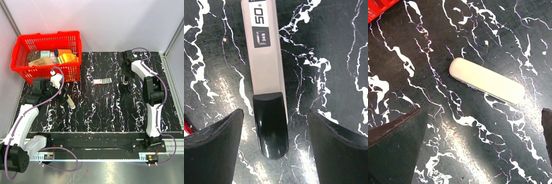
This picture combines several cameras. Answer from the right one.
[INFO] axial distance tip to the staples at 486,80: 3.5 in
